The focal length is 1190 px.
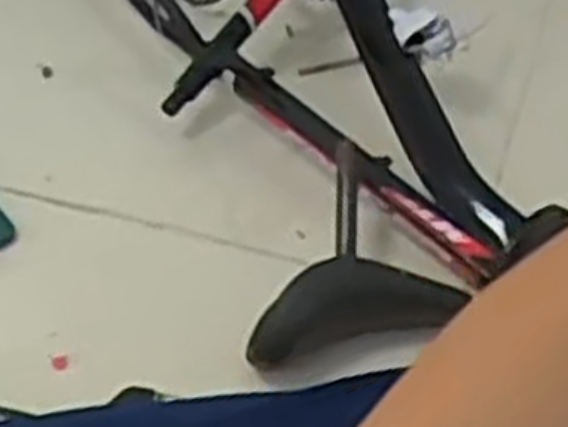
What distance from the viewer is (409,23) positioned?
1.342 metres

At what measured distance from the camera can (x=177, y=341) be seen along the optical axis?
123.5cm

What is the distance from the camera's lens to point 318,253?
1.298m

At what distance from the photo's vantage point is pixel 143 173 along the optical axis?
1.404 metres

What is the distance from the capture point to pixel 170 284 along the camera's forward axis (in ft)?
4.186

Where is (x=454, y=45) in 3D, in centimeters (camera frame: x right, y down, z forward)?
(19.6, -19.4, 137.7)

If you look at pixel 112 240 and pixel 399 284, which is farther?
pixel 112 240

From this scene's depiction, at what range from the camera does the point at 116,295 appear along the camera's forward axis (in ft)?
4.144

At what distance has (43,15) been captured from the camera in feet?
5.476

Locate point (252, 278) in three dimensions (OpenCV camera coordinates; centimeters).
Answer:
(-3.4, 7.0, 127.7)

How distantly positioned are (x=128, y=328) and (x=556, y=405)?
88.8 centimetres

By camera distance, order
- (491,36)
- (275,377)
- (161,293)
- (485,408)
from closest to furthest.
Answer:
(485,408) → (275,377) → (161,293) → (491,36)

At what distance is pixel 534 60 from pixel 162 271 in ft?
1.816

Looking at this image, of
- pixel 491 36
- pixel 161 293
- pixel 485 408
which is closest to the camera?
pixel 485 408

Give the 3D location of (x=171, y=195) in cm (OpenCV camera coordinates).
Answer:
(-13.2, -2.1, 139.5)

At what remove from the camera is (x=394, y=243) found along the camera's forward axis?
1283mm

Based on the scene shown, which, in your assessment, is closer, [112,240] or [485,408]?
[485,408]

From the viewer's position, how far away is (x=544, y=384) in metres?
0.393

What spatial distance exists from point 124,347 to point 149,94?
716mm

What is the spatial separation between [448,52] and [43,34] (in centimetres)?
60.2

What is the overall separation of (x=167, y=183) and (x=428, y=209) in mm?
325

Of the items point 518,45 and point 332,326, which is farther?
point 518,45

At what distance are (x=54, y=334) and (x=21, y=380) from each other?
72 millimetres
